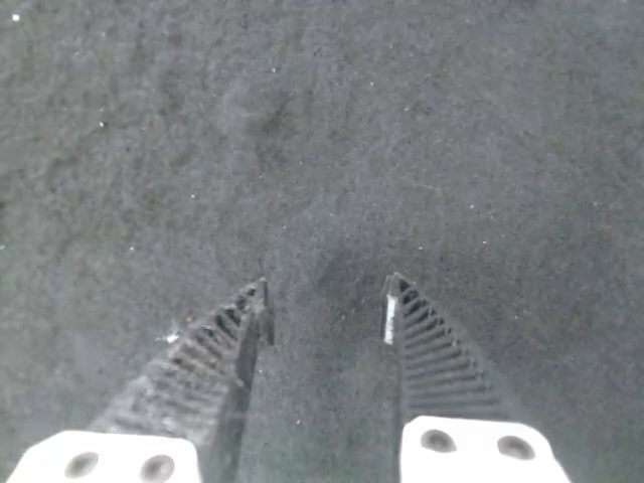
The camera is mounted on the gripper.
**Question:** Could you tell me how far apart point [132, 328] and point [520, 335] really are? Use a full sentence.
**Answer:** The segment joining point [132, 328] and point [520, 335] has a length of 12.3 cm.

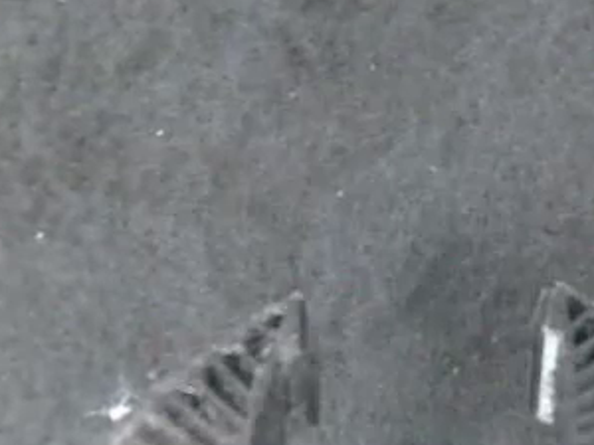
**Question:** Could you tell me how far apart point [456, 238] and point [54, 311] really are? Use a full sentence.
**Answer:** The segment joining point [456, 238] and point [54, 311] has a length of 6.7 cm.

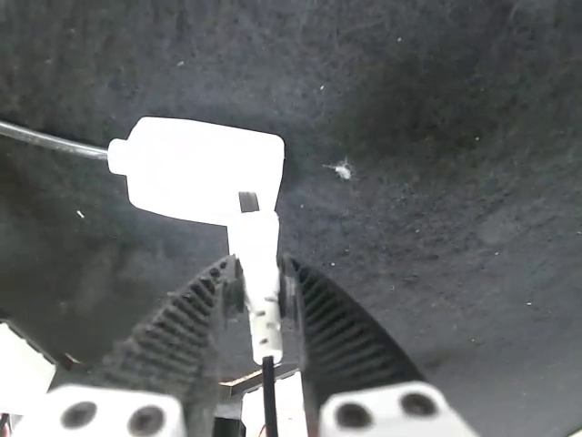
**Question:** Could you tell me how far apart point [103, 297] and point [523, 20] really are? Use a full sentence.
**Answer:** The segment joining point [103, 297] and point [523, 20] has a length of 19.8 cm.

